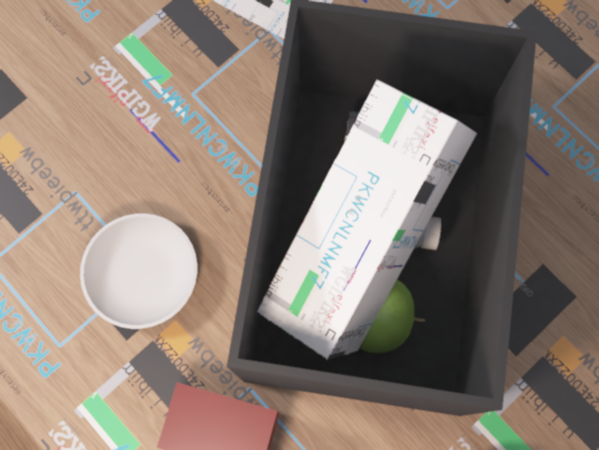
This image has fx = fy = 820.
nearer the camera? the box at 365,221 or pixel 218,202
Of pixel 218,202 and the box at 365,221, the one nearer the lens is the box at 365,221.
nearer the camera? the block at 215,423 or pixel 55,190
Of pixel 55,190 and the block at 215,423, the one nearer the lens is the block at 215,423.
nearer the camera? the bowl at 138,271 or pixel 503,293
Of pixel 503,293 and the bowl at 138,271, the one nearer the lens is pixel 503,293.
